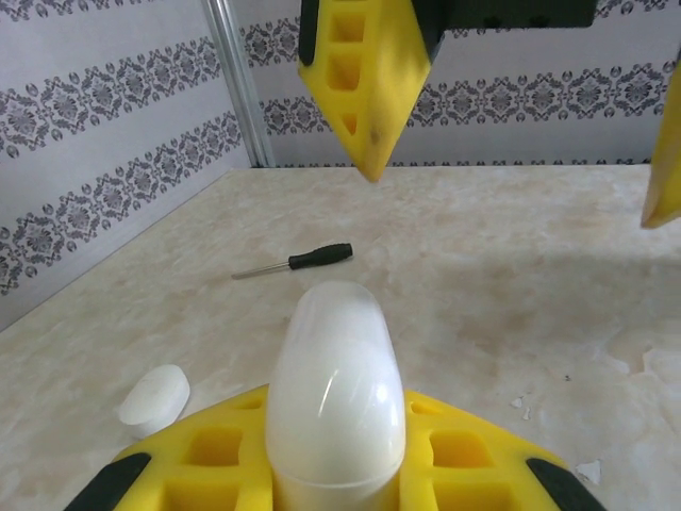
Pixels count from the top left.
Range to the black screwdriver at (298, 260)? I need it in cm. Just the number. 48.1
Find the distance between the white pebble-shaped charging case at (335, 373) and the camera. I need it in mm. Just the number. 62
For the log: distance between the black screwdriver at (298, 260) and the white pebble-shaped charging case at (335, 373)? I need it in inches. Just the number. 16.6
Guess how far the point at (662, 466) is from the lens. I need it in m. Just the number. 0.240
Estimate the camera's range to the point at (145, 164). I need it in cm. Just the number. 66.0
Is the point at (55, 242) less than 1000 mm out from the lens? yes
